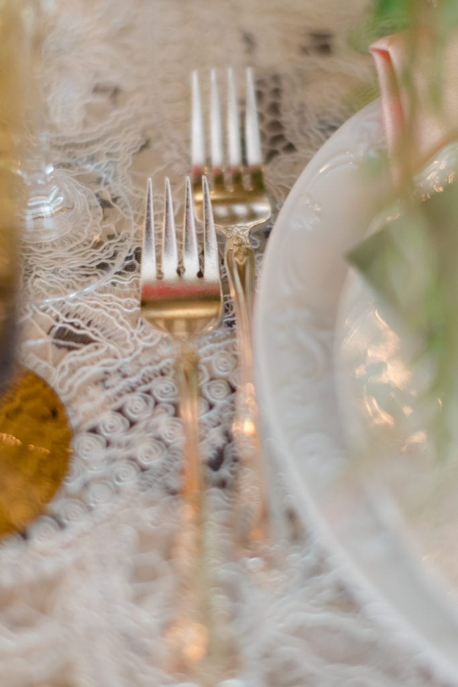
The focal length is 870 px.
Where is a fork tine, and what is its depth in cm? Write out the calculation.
Pixel: (196, 130)
Edge pixels: (195, 69), (199, 178)
Size in the image = √((199 - 195)² + (178 - 69)²) = 109 px
Real size ≈ 3.7 cm
Depth = focal length · real size / size in the image = 870 · 3.7 / 109 = 29.5 cm
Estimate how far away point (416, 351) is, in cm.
22.1
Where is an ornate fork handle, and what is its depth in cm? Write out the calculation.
Pixel: (247, 388)
Edge pixels: (235, 226), (255, 539)
Size in the image = √((255 - 235)² + (539 - 226)²) = 314 px
Real size ≈ 9.1 cm
Depth = focal length · real size / size in the image = 870 · 9.1 / 314 = 25.2 cm
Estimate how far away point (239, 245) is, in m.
0.277
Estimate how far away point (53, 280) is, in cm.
27.7
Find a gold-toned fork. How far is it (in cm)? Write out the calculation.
Pixel: (185, 321)
Edge pixels: (168, 184), (206, 685)
Size in the image = √((206 - 168)² + (685 - 184)²) = 502 px
Real size ≈ 14.3 cm
Depth = focal length · real size / size in the image = 870 · 14.3 / 502 = 24.8 cm
